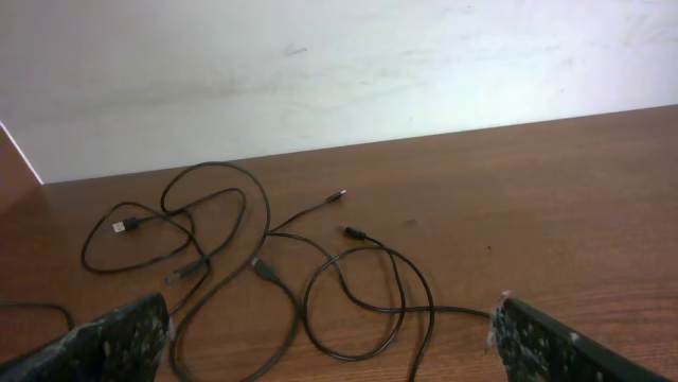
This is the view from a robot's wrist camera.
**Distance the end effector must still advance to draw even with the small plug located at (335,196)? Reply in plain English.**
The fingertips would draw even with the small plug located at (335,196) after a forward move of 35.0 cm.

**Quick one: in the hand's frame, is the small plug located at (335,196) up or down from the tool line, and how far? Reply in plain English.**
In the gripper's own frame, the vertical correction needed to align with the small plug located at (335,196) is 14.1 cm down.

